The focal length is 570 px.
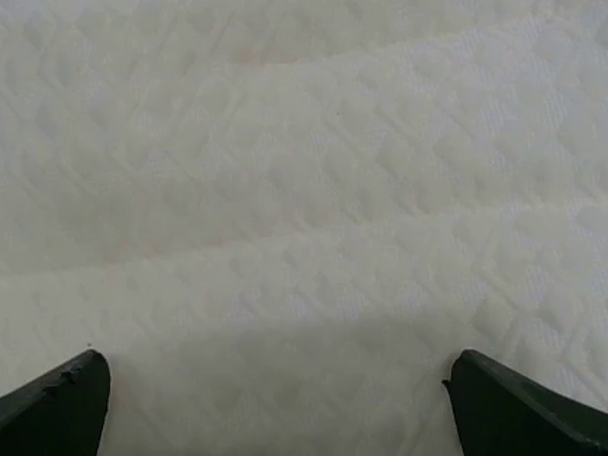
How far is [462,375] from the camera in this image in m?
0.140

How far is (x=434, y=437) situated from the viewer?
152 millimetres

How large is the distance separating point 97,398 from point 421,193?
10.5 cm

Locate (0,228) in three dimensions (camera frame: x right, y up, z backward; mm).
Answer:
(-101, 0, -186)

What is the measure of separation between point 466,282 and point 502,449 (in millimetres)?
54

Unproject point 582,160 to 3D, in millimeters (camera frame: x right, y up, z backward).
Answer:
(79, 19, -167)

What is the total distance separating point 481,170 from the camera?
0.552ft

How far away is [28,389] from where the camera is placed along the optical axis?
110 millimetres

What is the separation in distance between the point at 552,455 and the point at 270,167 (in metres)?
0.111

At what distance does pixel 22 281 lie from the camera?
18.6 cm

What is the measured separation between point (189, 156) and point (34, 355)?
3.06 inches

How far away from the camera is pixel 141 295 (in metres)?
0.172

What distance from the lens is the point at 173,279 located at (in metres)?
0.172

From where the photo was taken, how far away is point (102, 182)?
0.181m

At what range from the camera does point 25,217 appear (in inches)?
7.30

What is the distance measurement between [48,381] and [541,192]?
5.46 inches

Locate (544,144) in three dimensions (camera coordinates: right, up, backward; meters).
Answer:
(0.069, 0.024, -0.167)

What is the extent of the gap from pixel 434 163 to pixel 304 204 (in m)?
0.040
